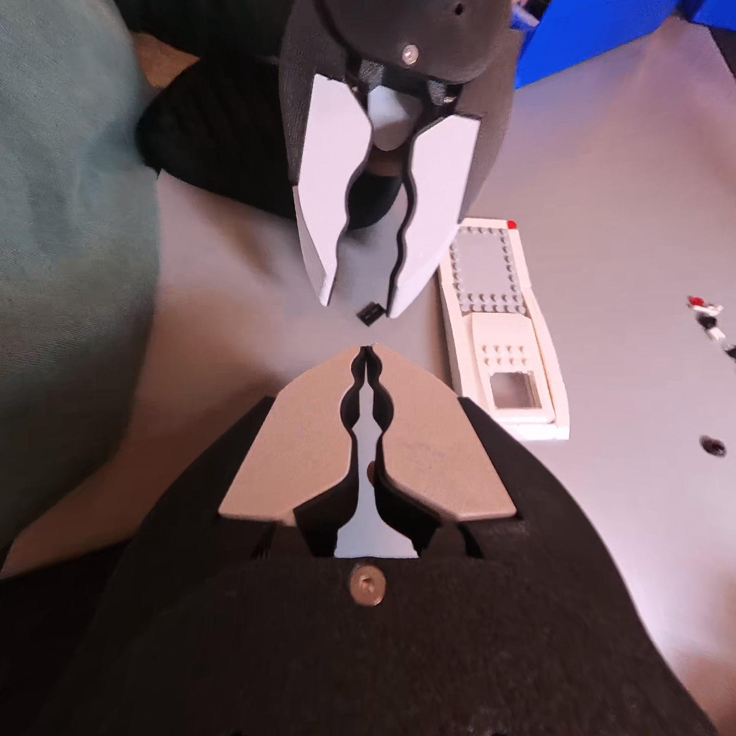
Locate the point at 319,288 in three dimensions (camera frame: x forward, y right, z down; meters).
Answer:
(0.157, -0.025, -0.040)

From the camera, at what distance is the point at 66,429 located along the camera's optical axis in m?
0.128

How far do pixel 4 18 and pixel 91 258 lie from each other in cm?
8.2

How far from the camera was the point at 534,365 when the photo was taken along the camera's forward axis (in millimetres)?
188

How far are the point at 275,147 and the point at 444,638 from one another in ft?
0.867

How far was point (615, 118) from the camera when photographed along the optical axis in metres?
0.302

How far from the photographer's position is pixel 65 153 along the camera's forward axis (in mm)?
138

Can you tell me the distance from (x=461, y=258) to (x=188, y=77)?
0.784 feet

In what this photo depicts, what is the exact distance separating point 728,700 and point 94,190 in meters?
0.408

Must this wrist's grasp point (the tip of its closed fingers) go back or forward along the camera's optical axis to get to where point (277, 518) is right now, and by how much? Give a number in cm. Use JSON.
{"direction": "back", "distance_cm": 8.1}

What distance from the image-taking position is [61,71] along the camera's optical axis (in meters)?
0.132

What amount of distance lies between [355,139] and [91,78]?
13.5cm

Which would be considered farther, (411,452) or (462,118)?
(462,118)

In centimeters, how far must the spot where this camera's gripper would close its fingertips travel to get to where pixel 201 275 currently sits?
12.7

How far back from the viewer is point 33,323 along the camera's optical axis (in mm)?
119

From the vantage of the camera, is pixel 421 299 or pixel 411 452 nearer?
pixel 411 452

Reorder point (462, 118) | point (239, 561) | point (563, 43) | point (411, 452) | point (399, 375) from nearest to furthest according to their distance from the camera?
point (239, 561) → point (411, 452) → point (399, 375) → point (462, 118) → point (563, 43)

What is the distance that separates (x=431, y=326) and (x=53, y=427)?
0.191m

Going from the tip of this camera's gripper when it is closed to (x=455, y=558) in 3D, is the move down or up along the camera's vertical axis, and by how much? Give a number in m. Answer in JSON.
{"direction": "down", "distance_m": 0.041}

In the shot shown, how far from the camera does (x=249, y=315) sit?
0.190 meters

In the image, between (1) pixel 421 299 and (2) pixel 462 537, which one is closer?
(2) pixel 462 537

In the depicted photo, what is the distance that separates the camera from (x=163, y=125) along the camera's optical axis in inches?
8.17

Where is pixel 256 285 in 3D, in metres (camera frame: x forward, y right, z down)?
(0.197, -0.071, -0.053)

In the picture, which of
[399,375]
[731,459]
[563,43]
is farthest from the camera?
[563,43]

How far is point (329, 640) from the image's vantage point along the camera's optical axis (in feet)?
0.143

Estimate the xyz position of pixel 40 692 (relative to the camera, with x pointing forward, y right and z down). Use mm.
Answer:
(111, -117, 116)

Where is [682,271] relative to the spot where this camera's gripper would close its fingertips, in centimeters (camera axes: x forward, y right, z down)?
(10.1, 25.0, -6.8)
